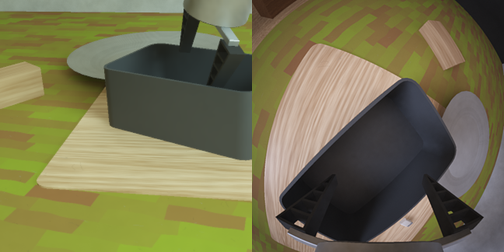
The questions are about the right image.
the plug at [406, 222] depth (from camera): 16.8 centimetres
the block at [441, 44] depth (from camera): 15.6 centimetres
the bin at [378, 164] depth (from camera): 15.5 centimetres
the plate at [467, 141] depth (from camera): 20.9 centimetres
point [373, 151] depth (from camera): 15.2 centimetres
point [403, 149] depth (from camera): 16.4 centimetres
